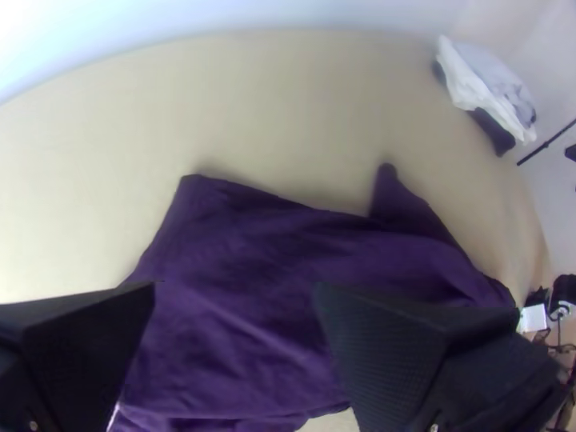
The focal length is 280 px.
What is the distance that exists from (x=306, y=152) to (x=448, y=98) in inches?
17.29

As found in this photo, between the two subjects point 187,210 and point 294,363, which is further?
point 187,210

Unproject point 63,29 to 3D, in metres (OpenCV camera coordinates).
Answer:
(-0.345, -0.321, 0.259)

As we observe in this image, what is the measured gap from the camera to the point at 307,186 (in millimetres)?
301

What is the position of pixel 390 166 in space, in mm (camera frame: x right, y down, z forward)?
(130, -61, 329)

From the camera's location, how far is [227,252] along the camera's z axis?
0.721 ft

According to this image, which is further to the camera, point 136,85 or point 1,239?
point 136,85

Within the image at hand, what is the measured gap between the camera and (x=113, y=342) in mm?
63

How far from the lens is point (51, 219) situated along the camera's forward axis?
0.202 m

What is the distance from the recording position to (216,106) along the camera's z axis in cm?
30.5

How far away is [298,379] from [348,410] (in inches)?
3.72

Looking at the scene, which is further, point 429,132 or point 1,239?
point 429,132

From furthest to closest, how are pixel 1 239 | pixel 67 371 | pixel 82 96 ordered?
pixel 82 96 → pixel 1 239 → pixel 67 371

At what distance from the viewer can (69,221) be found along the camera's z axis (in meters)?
0.209

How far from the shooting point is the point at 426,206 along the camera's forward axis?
0.306m

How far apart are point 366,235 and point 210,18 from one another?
0.468m

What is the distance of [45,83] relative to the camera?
0.811 feet

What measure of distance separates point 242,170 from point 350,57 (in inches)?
12.79

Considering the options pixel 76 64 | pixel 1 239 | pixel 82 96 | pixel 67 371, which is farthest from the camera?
pixel 76 64

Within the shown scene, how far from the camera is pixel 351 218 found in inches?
10.59

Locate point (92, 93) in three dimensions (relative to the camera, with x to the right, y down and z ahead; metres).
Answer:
(-0.243, -0.164, 0.263)

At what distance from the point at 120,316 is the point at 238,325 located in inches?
5.72

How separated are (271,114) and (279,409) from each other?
12.32 inches
